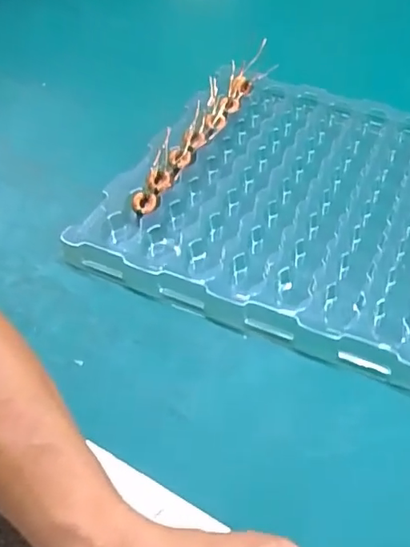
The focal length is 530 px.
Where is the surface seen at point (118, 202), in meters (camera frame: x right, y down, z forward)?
(-0.070, -0.061, 0.451)

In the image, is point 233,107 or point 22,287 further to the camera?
point 233,107

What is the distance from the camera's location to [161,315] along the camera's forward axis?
15.70 inches

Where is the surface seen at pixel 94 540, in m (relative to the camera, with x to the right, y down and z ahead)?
(-0.045, 0.113, 0.248)

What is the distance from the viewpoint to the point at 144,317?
15.73 inches

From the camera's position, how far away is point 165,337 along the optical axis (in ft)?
1.269

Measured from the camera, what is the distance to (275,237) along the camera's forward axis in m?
0.449

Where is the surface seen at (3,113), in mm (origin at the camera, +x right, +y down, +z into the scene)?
(-199, -164, 553)

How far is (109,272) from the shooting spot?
1.383 feet

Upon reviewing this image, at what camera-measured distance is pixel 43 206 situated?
1.589 ft

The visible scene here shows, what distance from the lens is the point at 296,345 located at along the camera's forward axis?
36.8 centimetres

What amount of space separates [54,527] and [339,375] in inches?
7.41

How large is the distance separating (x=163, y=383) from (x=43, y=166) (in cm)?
26.6

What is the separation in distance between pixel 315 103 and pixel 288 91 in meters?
0.032

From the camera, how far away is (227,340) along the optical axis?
0.379 metres

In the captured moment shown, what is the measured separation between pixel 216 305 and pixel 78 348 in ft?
0.322

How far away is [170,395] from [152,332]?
0.053 m

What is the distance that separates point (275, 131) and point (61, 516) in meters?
0.370

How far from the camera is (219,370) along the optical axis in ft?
1.200
